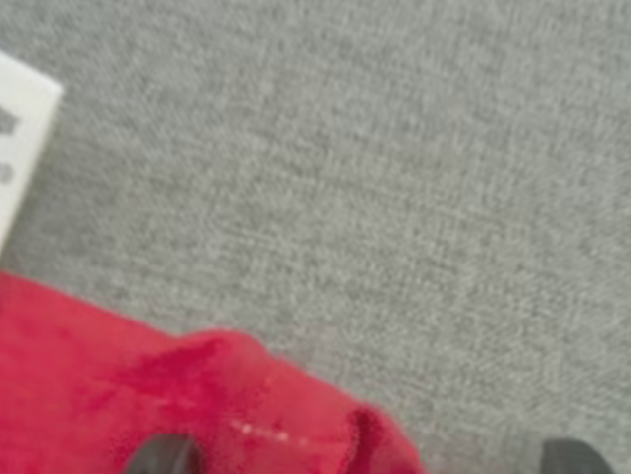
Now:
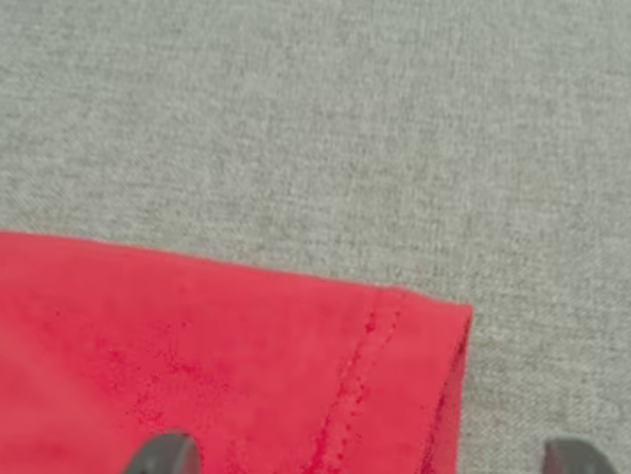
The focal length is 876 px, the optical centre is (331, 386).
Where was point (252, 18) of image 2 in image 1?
[75, 172]
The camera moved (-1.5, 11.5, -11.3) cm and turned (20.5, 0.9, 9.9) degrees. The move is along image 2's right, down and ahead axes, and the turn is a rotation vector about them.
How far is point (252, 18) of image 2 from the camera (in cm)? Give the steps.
In image 1: (75, 172)
Lens distortion: small
Corrected for the turn = (75, 172) rotated by (-20.5, -0.9, -9.9) degrees = (58, 536)
Disparity in y = 536 − 18 = 518 px
Pixels from centre = 536 − 386 = 150 px
Depth = (focal length × move down − pixels from centre × move ahead) ÷ disparity = (876 × 11.5 − 150 × (-11.3)) ÷ 518 = (10074 − (-1695)) ÷ 518 = 11769 ÷ 518 = 22.7 cm
